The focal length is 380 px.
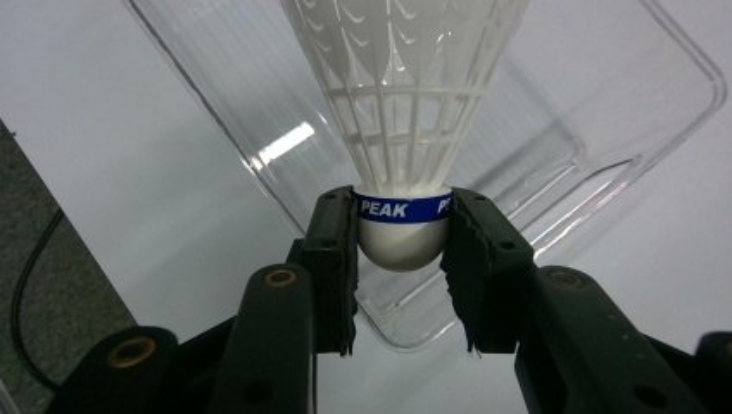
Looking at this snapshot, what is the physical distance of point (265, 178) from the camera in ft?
0.648

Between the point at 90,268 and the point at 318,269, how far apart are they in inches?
38.34

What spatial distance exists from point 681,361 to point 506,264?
31mm

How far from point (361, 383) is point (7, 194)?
41.48 inches

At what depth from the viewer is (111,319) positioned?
0.818m

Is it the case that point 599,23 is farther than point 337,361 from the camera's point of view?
Yes

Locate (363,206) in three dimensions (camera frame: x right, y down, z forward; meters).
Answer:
(-0.001, 0.000, 0.096)

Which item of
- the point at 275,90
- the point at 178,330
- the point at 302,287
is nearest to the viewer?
the point at 302,287

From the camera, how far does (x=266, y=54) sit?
208 millimetres

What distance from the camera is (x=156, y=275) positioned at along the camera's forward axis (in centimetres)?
18.8

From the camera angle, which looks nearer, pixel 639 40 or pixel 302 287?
pixel 302 287

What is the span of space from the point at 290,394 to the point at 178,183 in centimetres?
17.6

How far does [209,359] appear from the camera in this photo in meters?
0.066

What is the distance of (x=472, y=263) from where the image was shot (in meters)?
0.083

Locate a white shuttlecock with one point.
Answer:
(401, 130)

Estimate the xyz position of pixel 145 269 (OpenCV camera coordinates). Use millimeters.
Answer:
(-111, 32, 188)

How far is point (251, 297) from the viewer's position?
6.5 cm

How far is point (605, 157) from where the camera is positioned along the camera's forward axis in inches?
8.28
